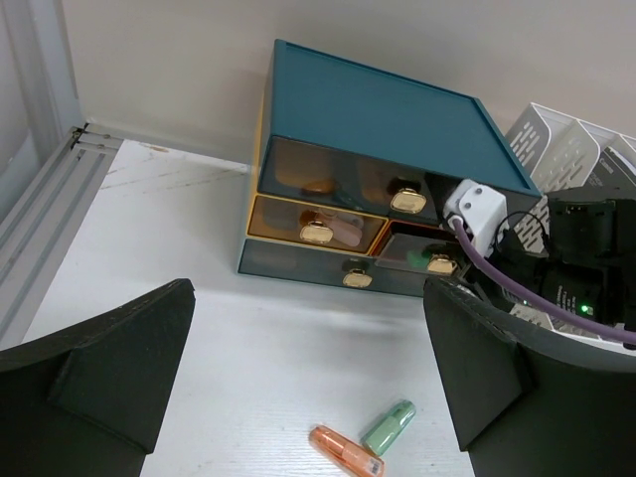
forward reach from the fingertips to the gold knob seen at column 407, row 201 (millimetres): 224
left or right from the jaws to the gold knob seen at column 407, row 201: right
